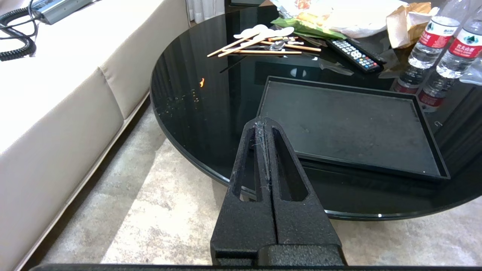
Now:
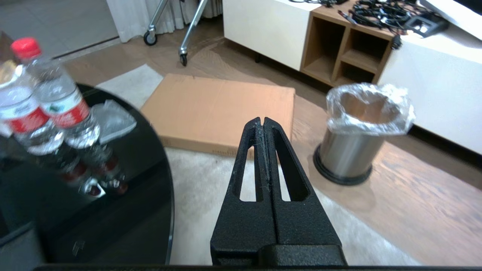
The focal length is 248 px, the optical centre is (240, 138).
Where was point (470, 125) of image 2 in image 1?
out of view
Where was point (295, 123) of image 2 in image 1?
hidden
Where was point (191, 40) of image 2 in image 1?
hidden
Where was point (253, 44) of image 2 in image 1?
hidden
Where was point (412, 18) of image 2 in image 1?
out of view
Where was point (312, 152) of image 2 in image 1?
hidden
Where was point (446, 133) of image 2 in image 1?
out of view
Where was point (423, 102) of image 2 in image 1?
out of view
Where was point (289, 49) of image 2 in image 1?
hidden
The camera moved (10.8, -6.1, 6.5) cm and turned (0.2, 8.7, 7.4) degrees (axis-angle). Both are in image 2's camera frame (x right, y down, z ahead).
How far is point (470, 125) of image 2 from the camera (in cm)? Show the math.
Match in image 1: out of view, so can't triangulate
Depth ~ 86.8 cm
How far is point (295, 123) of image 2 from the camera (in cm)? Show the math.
Match in image 1: hidden, so can't triangulate
Depth ~ 120.5 cm
